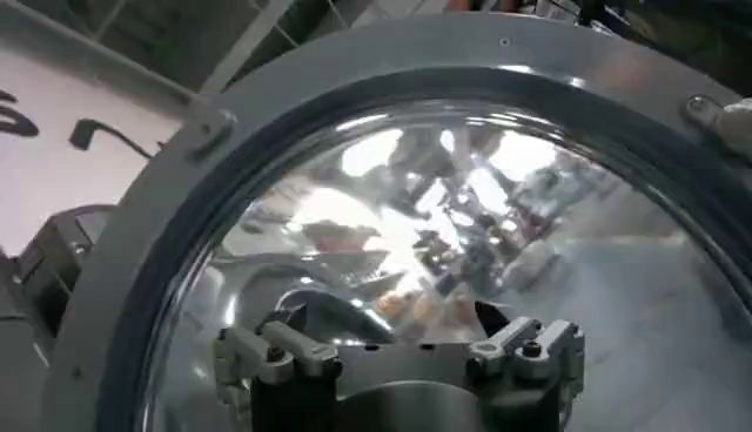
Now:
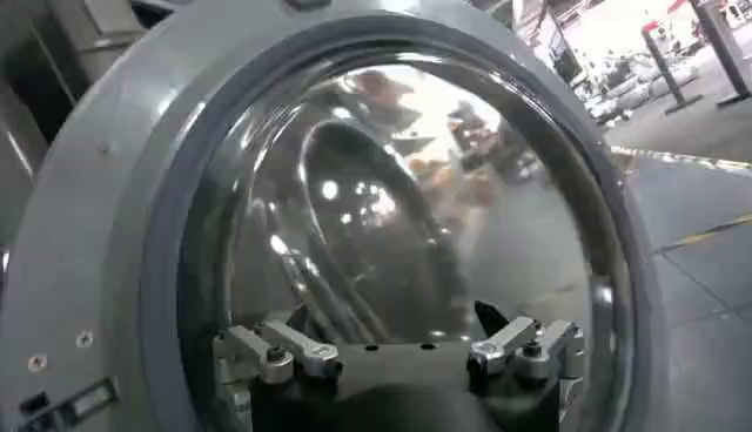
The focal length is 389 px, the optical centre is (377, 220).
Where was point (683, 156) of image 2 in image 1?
[623, 236]
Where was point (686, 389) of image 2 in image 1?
out of view
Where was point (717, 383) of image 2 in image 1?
out of view
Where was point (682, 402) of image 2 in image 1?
out of view
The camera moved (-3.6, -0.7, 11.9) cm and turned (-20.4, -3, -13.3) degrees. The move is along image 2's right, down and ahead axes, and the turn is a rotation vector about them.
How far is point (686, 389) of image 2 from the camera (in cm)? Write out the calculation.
In image 1: out of view, so can't triangulate
Depth: about 80.8 cm
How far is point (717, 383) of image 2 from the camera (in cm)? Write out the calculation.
In image 1: out of view, so can't triangulate
Depth: about 78.5 cm
